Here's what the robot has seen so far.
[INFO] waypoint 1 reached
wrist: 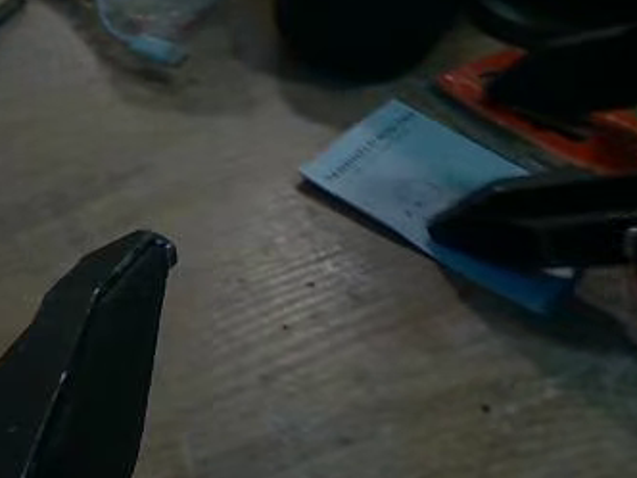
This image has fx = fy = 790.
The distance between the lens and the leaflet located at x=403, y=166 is 246 mm.
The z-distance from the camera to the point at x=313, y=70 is 300 mm.
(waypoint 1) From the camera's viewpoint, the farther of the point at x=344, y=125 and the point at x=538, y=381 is the point at x=344, y=125.
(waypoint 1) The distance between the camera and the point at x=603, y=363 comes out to 190 mm.
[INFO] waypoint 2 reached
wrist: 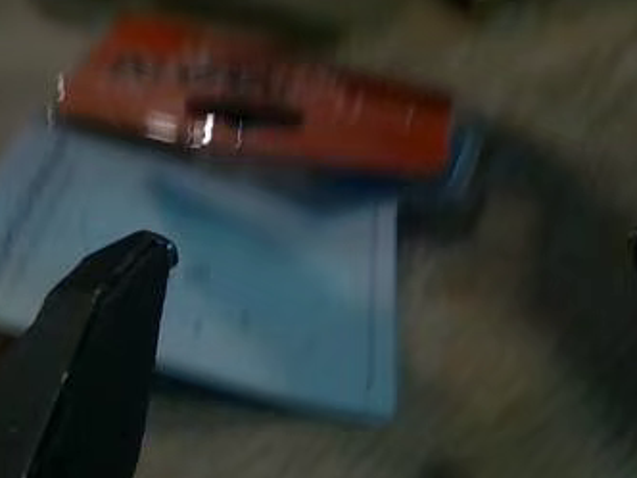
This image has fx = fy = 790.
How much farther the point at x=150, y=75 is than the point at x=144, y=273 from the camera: 97 mm.
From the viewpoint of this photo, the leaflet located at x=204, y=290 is 157 mm away.
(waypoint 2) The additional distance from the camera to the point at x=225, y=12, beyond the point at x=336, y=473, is 100 mm.
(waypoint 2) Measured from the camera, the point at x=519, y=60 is 229 mm away.
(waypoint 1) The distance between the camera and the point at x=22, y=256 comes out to 216 mm.
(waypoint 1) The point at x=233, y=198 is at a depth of 237 mm.
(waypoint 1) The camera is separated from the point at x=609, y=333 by 197 mm.
